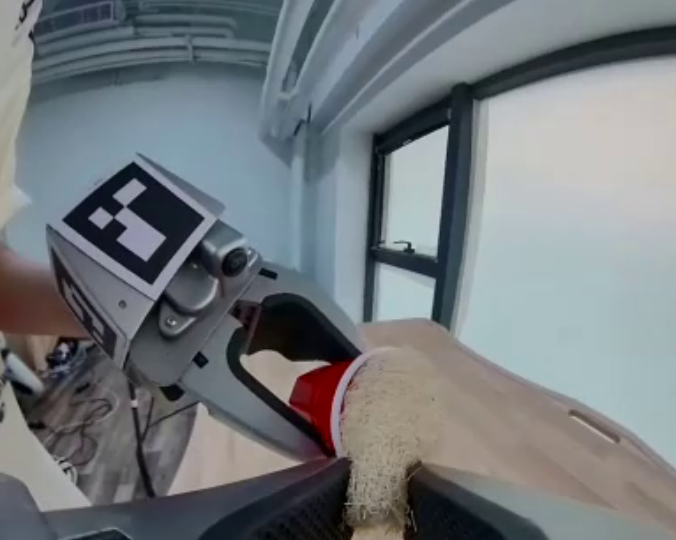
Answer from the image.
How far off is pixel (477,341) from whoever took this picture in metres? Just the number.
1.086

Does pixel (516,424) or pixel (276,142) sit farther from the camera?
pixel (276,142)

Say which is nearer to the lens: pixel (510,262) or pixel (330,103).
pixel (510,262)

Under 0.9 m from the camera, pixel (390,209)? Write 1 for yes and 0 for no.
0

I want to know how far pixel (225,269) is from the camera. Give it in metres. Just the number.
0.147

